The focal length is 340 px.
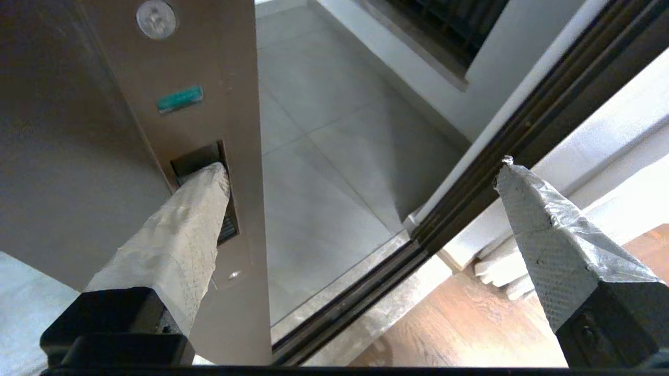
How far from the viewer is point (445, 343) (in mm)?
1137

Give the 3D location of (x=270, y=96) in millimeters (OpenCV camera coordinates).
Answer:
(-297, -448, 1580)

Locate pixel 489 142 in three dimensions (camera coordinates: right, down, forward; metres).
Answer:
(0.379, -0.123, 0.828)

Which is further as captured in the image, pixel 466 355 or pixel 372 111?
pixel 372 111

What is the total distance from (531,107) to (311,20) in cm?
151.9

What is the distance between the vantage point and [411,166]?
1.519 metres

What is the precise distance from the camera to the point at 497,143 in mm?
812

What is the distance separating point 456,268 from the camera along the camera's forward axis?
4.125ft

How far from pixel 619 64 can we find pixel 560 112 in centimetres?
12.2

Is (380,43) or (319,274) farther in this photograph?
(380,43)

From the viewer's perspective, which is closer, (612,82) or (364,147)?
(612,82)

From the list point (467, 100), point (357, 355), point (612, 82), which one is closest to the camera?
point (612, 82)

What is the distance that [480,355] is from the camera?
3.721ft

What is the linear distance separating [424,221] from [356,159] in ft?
1.472

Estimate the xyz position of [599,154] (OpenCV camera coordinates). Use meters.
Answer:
(0.560, -0.081, 0.709)

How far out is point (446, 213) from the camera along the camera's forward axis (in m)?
1.075

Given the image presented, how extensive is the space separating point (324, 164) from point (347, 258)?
16.56 inches

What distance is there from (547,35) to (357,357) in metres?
1.240

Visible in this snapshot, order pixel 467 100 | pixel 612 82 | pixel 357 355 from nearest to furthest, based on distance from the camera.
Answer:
pixel 612 82, pixel 357 355, pixel 467 100

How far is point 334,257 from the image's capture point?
1.248 meters

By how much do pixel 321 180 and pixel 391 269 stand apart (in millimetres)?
453

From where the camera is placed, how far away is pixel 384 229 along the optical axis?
1338 mm

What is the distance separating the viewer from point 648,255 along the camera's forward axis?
127.3cm
